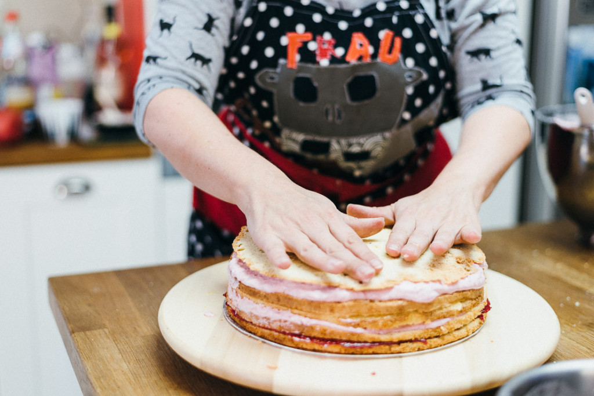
**Question:** 200 cm — is the spot at pixel column 340, row 283 closer than that to the camera?
1: Yes
2: No
**Answer:** 1

**Question:** Which is the closer of the two, the spot at pixel column 167, row 309 or the spot at pixel column 261, row 48?
1: the spot at pixel column 261, row 48
2: the spot at pixel column 167, row 309
**Answer:** 2

**Question:** Do you think the top cake layer at column 385, row 279 or the spot at pixel column 292, row 47 is closer to the camera?
1: the top cake layer at column 385, row 279
2: the spot at pixel column 292, row 47
**Answer:** 1

**Question:** Say the depth of the layer cake.
1: 178.6 cm
2: 377.5 cm
3: 84.5 cm
4: 797.9 cm
**Answer:** 3

**Question:** How much is the distance from the top cake layer at column 385, row 279 to the layer cake at column 355, row 304?
1: 7.6 cm
2: 4.3 cm
**Answer:** 2

